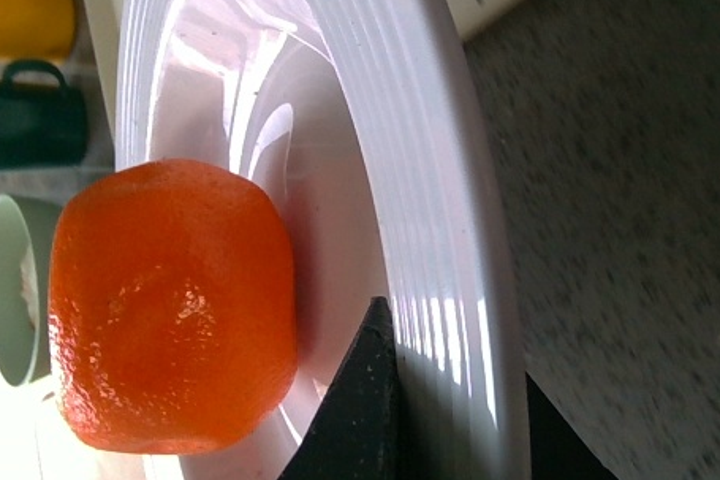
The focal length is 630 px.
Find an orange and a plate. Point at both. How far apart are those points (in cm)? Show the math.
Orange: at (174, 301), depth ≈ 13.1 cm
Plate: at (290, 48), depth ≈ 15.2 cm
Offset across the image ≈ 6.1 cm
Depth offset = 15.2 − 13.1 = 2.1 cm
Straight-line distance = √(offset across the image² + depth offset²) = √(6.1² + 2.1²) = 6.5 cm
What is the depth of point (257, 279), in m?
0.140
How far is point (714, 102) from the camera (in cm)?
16.1
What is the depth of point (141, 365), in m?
0.129
